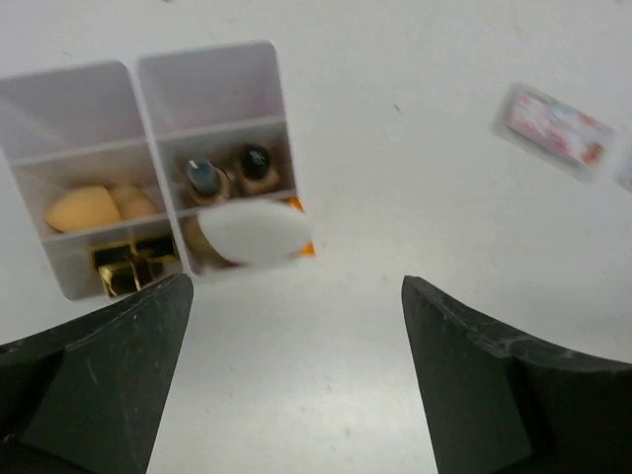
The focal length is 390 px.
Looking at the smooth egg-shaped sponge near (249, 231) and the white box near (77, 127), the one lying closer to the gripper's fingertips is the smooth egg-shaped sponge.
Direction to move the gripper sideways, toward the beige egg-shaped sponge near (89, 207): left.
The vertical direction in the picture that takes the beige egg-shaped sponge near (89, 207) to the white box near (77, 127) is up.
